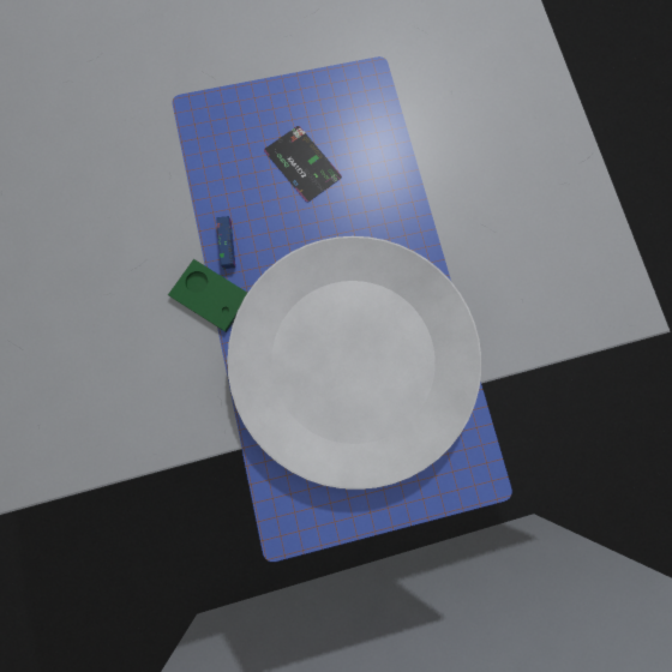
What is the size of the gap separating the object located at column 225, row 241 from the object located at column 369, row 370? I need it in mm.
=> 43
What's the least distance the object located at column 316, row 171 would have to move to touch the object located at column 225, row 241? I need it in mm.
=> 83
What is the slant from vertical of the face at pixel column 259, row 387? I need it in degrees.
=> 56
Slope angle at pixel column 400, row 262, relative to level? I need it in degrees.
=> 35
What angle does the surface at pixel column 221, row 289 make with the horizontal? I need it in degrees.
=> 0
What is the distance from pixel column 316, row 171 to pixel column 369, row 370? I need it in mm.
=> 245
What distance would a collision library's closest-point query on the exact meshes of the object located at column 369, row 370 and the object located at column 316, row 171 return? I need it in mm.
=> 70
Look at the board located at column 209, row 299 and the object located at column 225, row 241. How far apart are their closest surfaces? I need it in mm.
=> 9
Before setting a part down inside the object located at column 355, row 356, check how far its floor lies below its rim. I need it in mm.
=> 28
